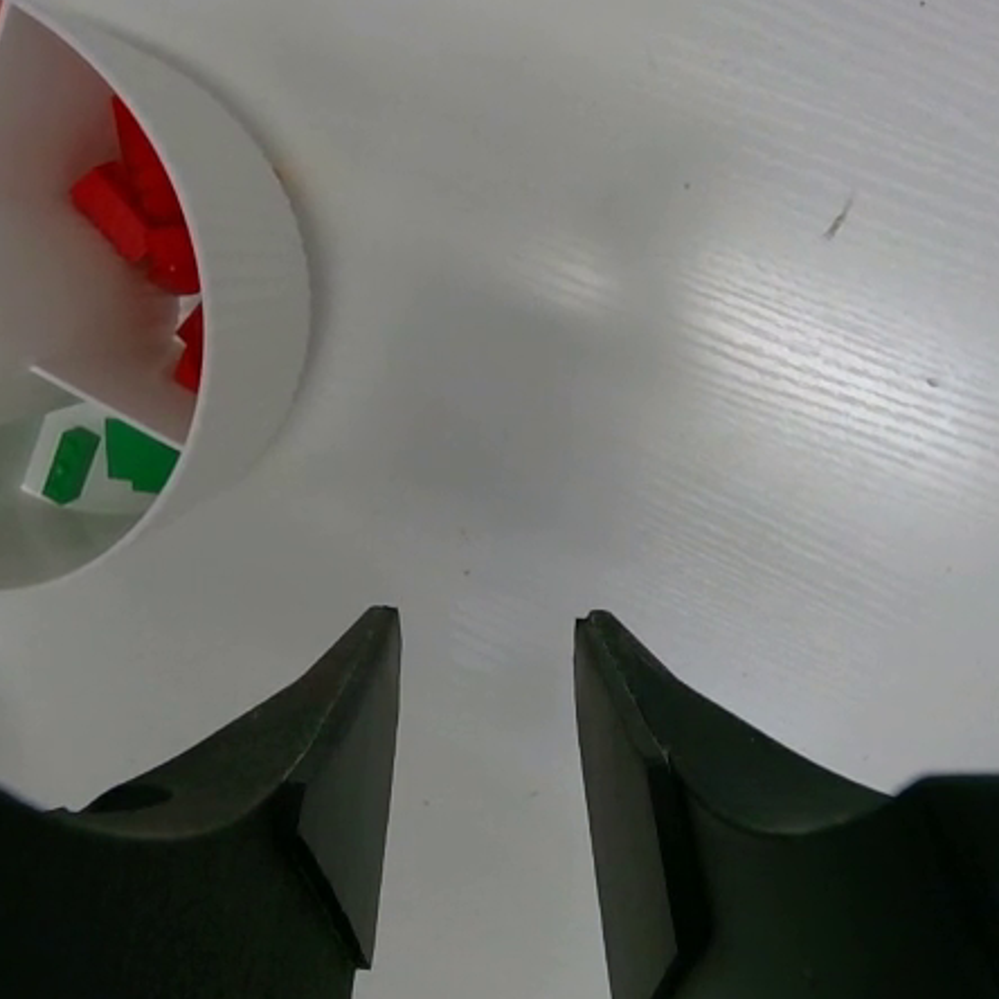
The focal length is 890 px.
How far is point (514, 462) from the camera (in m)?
0.295
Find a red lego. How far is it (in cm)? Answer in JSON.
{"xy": [104, 199], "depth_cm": 23.3}
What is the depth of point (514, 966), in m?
0.347
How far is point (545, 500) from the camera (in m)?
0.297
